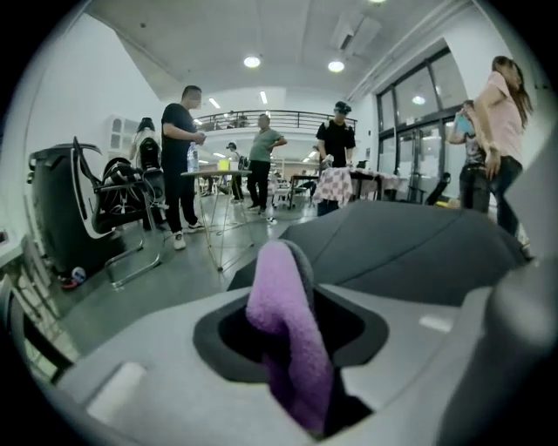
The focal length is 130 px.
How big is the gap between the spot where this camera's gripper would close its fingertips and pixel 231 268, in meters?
0.92

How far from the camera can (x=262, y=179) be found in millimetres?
2144

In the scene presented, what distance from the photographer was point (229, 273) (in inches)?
33.03

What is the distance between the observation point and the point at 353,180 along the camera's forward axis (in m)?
1.32

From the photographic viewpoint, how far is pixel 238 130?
178.42 inches

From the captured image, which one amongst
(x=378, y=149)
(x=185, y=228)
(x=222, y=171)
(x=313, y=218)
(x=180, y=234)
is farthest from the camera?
(x=378, y=149)

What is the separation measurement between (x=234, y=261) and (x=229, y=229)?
0.71m

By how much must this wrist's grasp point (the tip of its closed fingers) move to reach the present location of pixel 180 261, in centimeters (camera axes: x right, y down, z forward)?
(-86.5, 29.2, 76.7)

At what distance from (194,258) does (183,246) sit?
268mm

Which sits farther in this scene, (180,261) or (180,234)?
(180,234)

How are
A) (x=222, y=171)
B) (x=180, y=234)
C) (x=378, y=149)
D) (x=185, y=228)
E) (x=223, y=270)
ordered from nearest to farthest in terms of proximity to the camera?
(x=222, y=171) < (x=223, y=270) < (x=180, y=234) < (x=185, y=228) < (x=378, y=149)

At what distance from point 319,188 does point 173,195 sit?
1647mm

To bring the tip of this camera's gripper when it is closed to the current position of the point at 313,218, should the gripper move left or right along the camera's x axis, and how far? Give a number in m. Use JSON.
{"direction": "right", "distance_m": 0.483}

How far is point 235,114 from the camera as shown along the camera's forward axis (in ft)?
15.22

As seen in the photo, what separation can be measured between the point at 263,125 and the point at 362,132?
472.0 centimetres

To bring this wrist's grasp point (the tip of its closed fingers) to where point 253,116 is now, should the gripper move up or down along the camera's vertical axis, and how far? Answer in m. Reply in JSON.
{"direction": "up", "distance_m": 4.516}

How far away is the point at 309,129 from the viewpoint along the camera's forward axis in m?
4.58

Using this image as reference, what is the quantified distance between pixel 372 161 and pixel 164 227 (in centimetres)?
602.3

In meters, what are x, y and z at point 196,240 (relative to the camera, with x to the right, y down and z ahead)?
(-0.943, 0.227, 1.237)

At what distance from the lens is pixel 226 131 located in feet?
14.88

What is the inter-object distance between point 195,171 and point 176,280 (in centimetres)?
73.2

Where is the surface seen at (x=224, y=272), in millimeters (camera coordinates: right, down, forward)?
(-426, 372, 839)

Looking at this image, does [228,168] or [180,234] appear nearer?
[228,168]

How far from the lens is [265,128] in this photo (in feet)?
6.24

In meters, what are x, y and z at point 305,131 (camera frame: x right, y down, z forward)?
(0.815, -3.524, 4.598)

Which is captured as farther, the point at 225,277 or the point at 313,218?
the point at 313,218

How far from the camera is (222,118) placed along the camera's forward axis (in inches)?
181.01
